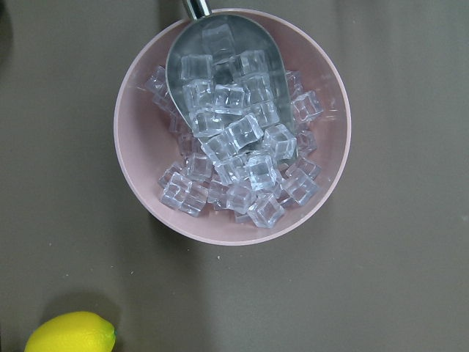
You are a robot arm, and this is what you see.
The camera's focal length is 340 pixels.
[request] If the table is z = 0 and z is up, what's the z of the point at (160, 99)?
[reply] 5.0 cm.
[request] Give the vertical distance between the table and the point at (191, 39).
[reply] 10.0 cm.
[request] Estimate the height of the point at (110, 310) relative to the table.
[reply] 0.0 cm.
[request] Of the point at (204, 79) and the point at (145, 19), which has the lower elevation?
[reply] The point at (145, 19).
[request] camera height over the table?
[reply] 38.2 cm.
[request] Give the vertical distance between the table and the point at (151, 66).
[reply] 7.6 cm.
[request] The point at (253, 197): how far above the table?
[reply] 7.9 cm.
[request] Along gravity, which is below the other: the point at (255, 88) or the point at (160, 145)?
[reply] The point at (160, 145).
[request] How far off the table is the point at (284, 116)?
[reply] 8.5 cm.
